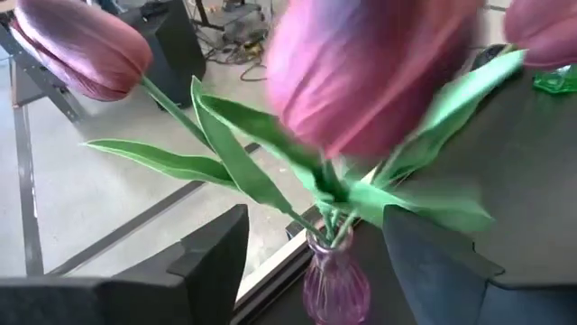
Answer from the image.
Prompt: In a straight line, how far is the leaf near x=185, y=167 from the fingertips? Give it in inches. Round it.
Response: Distance is 4 inches.

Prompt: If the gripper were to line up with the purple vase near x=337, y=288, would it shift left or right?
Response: Right, as far as I can tell.

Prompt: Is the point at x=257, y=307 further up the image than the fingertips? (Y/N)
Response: N.

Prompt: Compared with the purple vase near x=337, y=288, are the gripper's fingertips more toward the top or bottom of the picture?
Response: The gripper's fingertips are closer to the top edge than the purple vase near x=337, y=288.

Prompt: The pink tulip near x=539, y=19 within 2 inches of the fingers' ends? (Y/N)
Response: N

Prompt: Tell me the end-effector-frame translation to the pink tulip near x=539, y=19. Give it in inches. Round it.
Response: Move the gripper 4 inches right, 3 inches up and 2 inches forward.

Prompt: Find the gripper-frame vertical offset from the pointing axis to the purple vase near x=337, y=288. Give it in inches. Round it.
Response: You'd move 5 inches down.

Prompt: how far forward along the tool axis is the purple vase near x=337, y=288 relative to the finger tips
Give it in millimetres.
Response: Around 106 millimetres forward.

